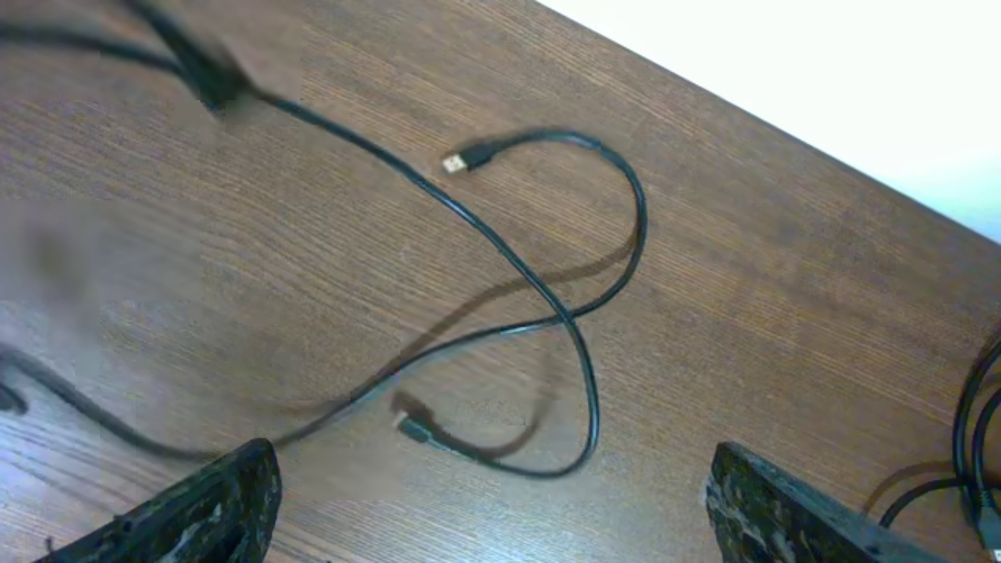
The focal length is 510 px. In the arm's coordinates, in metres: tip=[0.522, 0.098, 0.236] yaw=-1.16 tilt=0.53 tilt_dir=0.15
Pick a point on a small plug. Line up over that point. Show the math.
Small plug: pixel (415, 426)
Spot straight below the gripper: (442, 361)
Gap right in the picture ≈ -0.017 m
Gap up in the picture ≈ -0.042 m
Picture right, in the arm's axes = (cos(yaw), sin(yaw)) = (cos(-1.16), sin(-1.16)) = (0.399, -0.917)
Picture up, in the arm's axes = (-sin(yaw), cos(yaw)) = (0.917, 0.399)
Move = gap right × picture right + gap up × picture up = -0.017 × (0.399, -0.917) + (-0.042) × (0.917, 0.399) = (-0.045, -0.001) m
Target = tip + move = (0.522, 0.098) + (-0.045, -0.001) = (0.477, 0.097) m
Length of the move = √((-0.045)² + (-0.001)²) = 0.045 m
Already lined up (within 0.02 m)? 0.045 ≥ 0.02, so no
